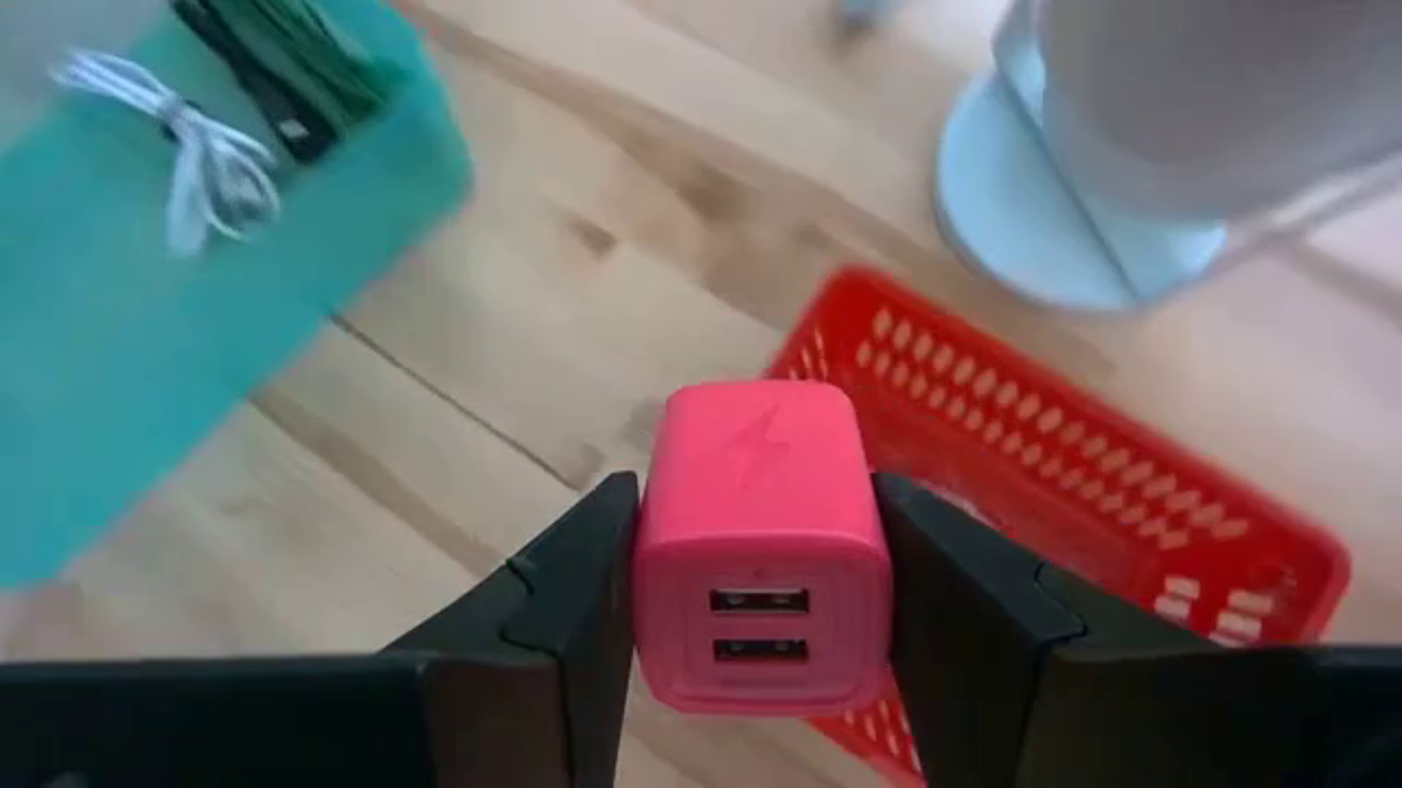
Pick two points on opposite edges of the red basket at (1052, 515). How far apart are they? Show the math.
Actual span ≈ 15.0 cm
Opposite edges: (797, 326), (1324, 622)
Span in pixels = sqrt((1324 - 797)^2 + (622 - 326)^2) = 604 px
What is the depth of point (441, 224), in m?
0.282
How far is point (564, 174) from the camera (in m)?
0.282
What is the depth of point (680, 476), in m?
0.093
